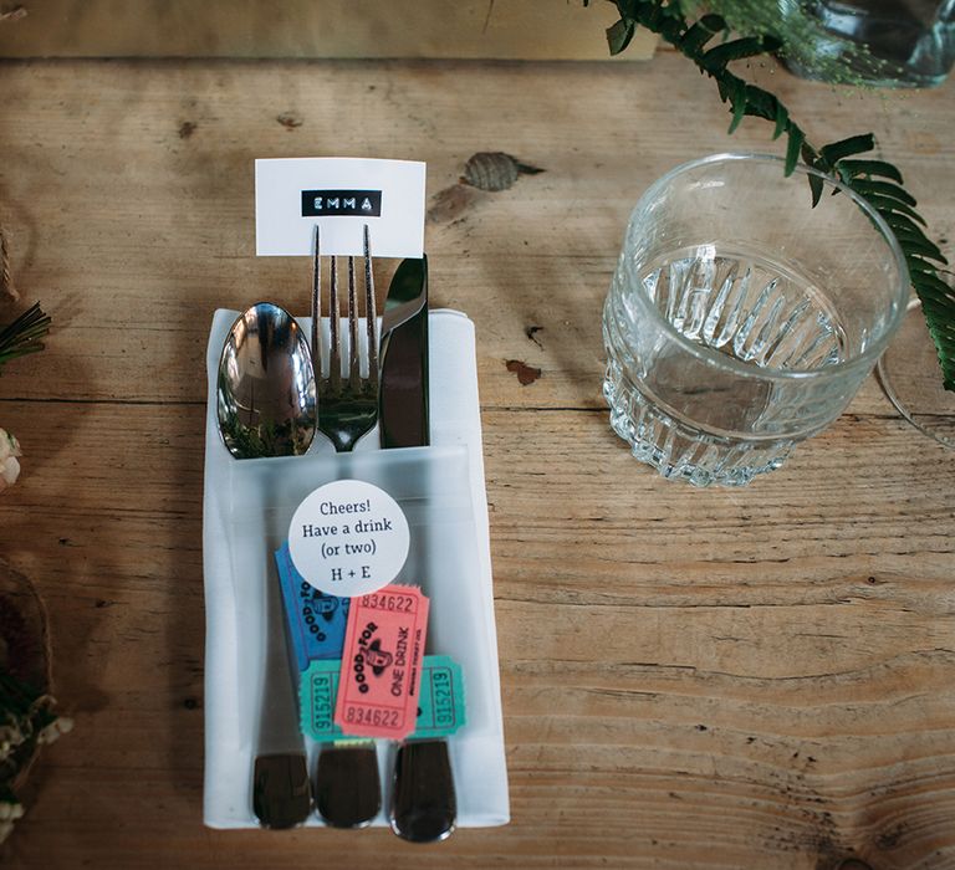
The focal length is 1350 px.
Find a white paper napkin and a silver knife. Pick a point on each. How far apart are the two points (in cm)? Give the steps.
White paper napkin: at (244, 604), depth ≈ 43.9 cm
Silver knife: at (408, 426), depth ≈ 46.8 cm
Gap across the image ≈ 7.8 cm
Depth gap = 46.8 − 43.9 = 2.9 cm
Distance = √(gap across the image² + depth gap²) = √(7.8² + 2.9²) = 8.3 cm
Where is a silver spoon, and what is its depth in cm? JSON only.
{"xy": [259, 433], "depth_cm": 46.7}
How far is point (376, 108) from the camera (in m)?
0.581
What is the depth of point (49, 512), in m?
0.480
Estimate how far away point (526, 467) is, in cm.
49.5
